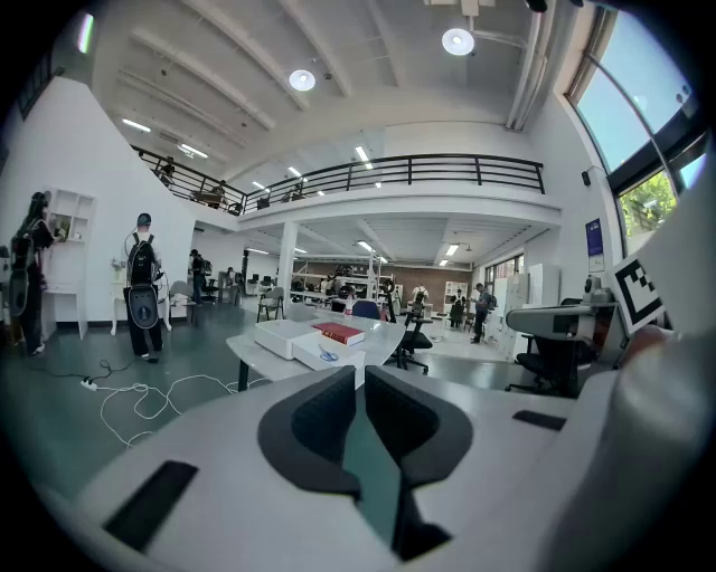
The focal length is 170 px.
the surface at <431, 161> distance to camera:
2.685 m
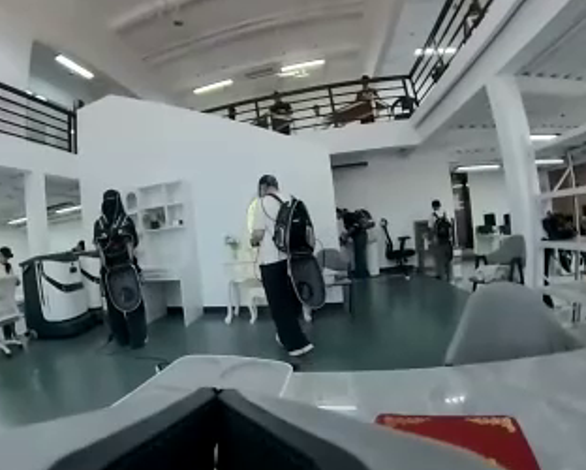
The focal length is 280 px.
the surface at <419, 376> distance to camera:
0.496 m
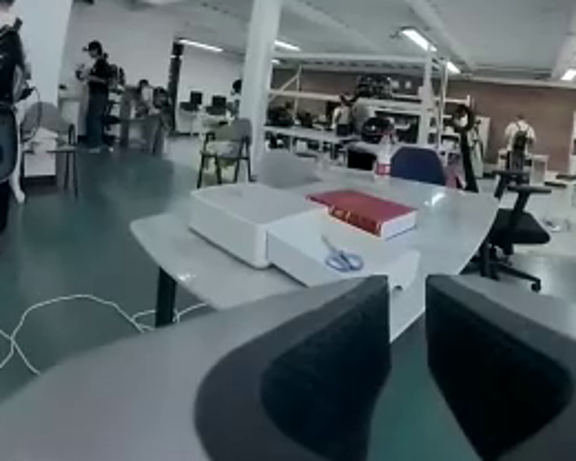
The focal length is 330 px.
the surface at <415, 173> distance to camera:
2.085 m
